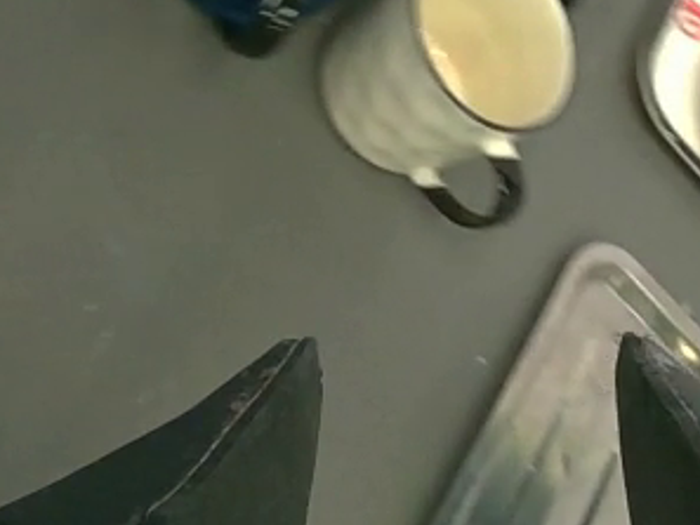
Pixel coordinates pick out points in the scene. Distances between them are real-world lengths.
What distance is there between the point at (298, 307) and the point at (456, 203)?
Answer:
9.1 centimeters
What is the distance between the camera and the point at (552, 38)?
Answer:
40.8 centimeters
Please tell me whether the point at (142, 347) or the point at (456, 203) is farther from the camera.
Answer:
the point at (456, 203)
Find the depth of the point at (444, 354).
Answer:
44.3 centimeters
